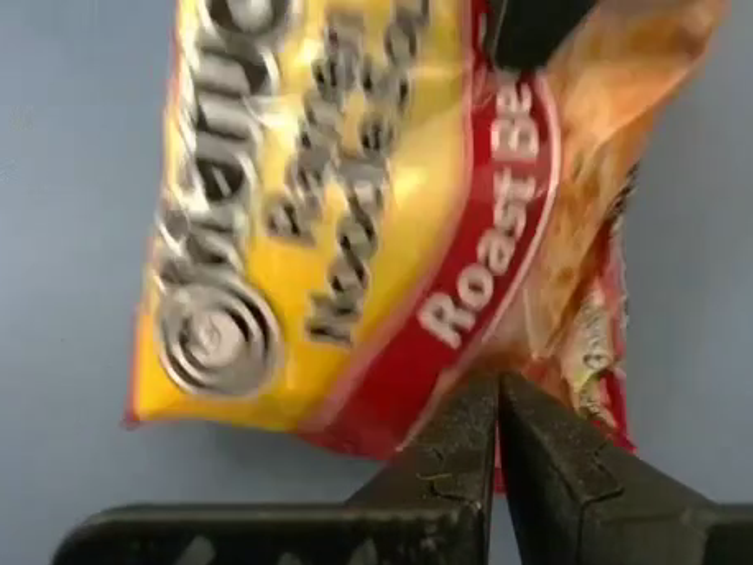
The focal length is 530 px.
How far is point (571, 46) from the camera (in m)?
0.10
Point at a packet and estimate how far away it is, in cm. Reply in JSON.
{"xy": [385, 255], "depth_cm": 9.5}
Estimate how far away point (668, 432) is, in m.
0.12
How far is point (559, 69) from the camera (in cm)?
9.8
